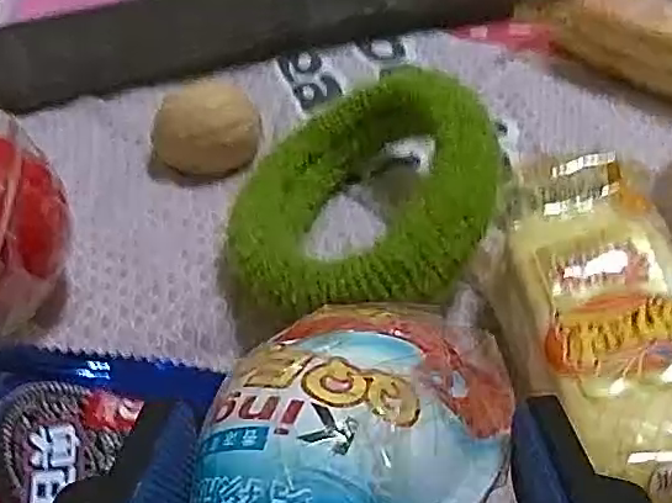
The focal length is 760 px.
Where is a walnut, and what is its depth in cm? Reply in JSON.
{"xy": [206, 131], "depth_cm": 22.8}
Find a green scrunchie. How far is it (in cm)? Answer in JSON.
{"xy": [459, 137], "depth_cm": 18.6}
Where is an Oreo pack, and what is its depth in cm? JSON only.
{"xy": [40, 458], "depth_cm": 14.3}
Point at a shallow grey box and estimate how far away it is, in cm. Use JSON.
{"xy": [348, 20], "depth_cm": 28.0}
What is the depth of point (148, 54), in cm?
27.0
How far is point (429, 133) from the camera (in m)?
0.210
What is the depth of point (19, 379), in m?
0.159
